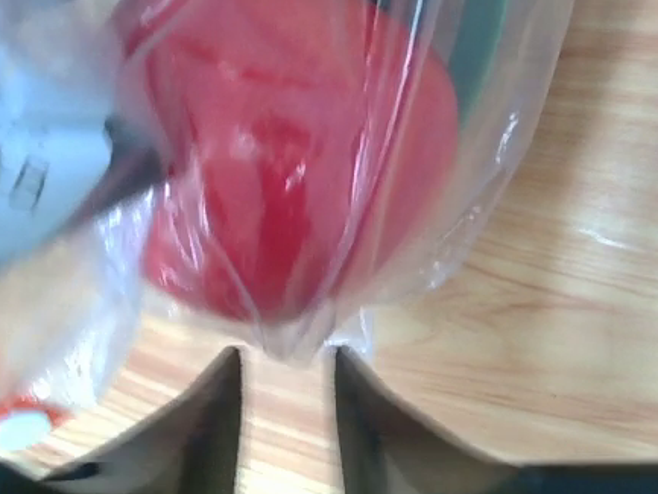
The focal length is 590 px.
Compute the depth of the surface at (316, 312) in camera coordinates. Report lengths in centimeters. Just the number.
12.5
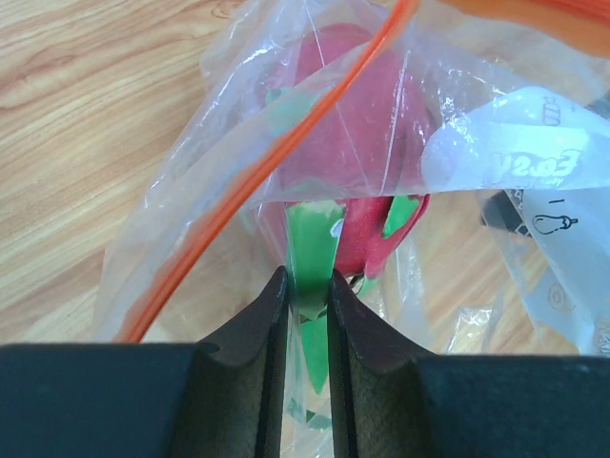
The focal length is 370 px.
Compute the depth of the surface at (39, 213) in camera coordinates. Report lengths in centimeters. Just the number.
17.9
